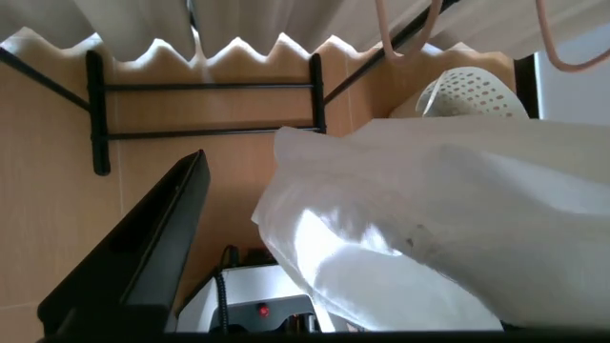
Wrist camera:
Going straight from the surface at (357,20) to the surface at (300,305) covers 946 mm.
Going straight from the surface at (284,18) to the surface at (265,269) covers 782 mm.
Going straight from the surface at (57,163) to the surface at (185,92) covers 467 mm.
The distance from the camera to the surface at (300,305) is 907 mm.
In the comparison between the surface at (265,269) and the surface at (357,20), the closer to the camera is the surface at (265,269).
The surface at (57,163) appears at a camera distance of 996 mm.
